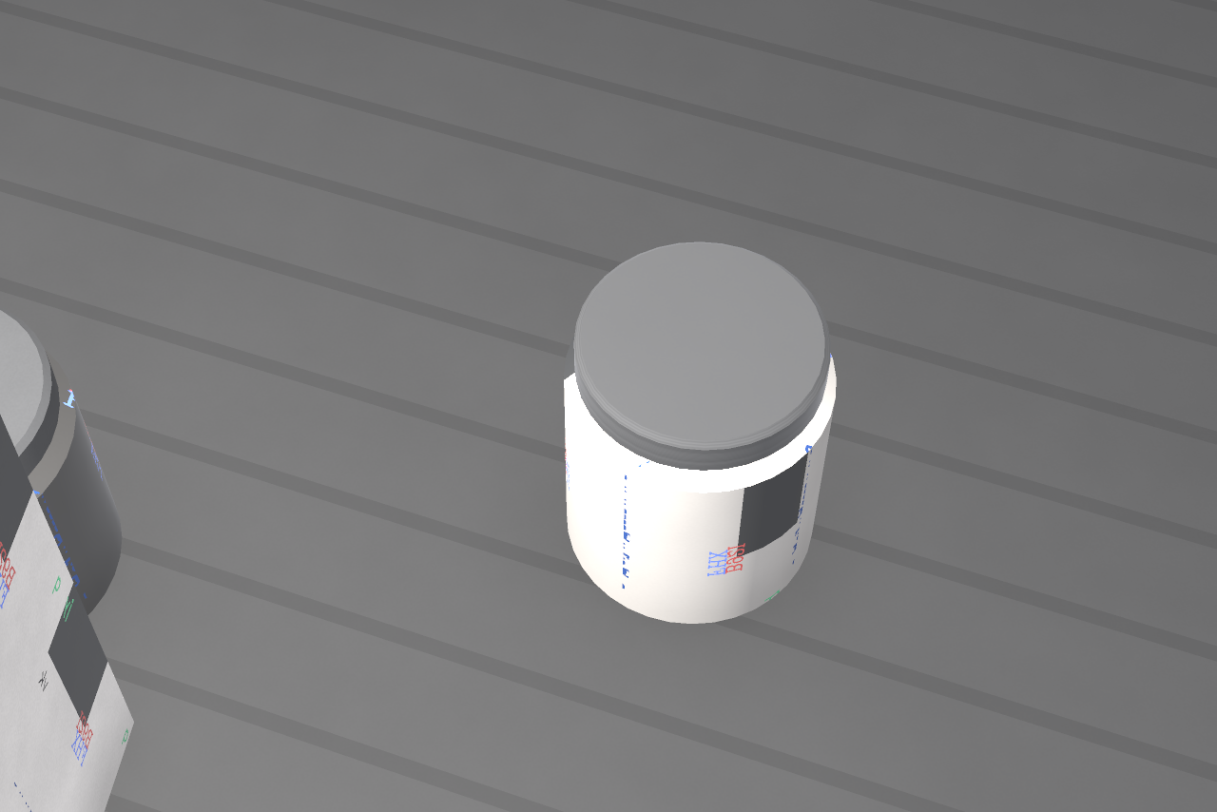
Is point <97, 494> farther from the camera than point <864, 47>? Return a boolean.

False

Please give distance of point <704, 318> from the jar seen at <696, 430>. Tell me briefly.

Straight line: 4.0 cm.

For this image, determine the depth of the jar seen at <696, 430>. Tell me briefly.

I'd estimate 58.5 cm.

